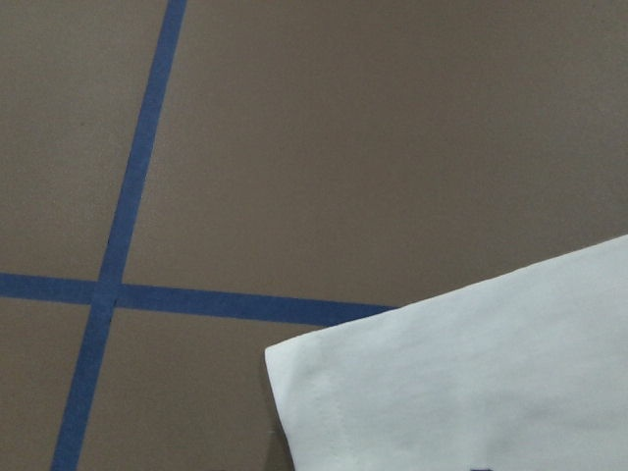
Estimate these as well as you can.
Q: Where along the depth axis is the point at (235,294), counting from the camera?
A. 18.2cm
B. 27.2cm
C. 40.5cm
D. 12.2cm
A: A. 18.2cm
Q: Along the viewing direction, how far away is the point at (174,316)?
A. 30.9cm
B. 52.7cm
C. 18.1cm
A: C. 18.1cm
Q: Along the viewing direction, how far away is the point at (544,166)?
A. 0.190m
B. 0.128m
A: A. 0.190m
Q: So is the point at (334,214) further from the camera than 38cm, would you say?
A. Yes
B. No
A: B. No
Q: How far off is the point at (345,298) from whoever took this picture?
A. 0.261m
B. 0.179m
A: B. 0.179m
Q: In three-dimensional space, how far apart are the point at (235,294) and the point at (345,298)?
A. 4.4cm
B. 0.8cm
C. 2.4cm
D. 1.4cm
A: A. 4.4cm
